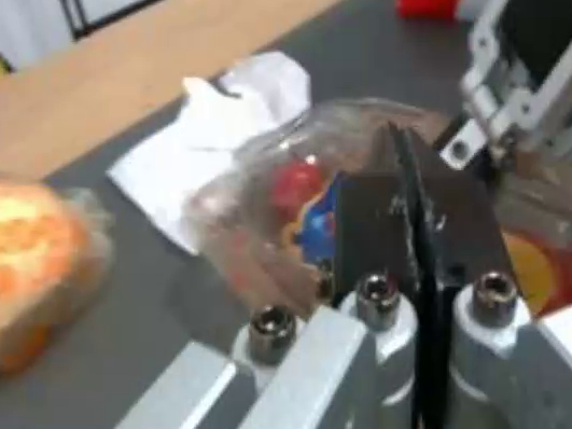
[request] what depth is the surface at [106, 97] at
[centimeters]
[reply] 49.0
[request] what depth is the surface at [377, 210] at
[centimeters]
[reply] 11.6
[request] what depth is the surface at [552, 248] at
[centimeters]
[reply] 23.6
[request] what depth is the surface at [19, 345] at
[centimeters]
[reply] 25.3
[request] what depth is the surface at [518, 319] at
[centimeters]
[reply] 8.9
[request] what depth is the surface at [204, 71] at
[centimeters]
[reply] 48.1
